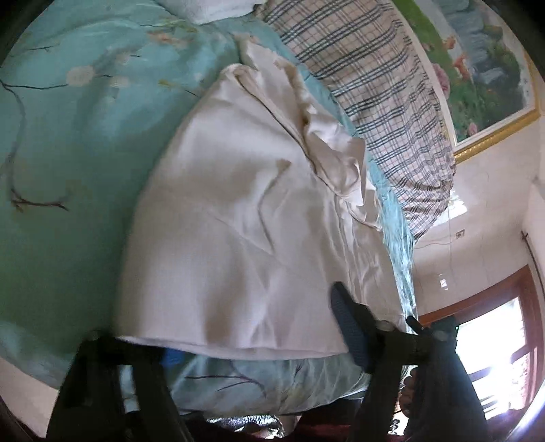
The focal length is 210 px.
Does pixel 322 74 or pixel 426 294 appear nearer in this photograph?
pixel 322 74

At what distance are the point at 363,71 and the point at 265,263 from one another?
66.2cm

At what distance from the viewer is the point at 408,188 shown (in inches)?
32.99

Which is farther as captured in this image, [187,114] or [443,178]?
[443,178]

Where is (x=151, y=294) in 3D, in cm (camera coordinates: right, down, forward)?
(-5.8, 3.2, 8.9)

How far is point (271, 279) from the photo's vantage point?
0.573ft

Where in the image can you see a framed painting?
(477,60)

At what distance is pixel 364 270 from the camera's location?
0.373 meters

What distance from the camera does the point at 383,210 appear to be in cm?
68.3

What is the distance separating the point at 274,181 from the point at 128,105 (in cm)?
17.0

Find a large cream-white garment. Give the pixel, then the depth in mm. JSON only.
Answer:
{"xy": [245, 210], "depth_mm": 180}

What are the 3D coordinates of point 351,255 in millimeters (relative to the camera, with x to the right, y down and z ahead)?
(142, 47, 343)

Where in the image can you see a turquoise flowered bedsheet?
[67, 143]

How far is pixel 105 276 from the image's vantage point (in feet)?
0.282

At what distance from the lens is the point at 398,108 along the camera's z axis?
54.7 cm

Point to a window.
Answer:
(494, 356)

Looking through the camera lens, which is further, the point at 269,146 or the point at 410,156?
the point at 410,156

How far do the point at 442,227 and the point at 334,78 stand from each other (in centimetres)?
176.4

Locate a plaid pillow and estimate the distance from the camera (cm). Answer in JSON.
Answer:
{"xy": [385, 92], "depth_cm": 50.3}

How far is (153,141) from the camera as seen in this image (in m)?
0.133

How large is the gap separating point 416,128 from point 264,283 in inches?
34.21

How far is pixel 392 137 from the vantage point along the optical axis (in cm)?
63.8
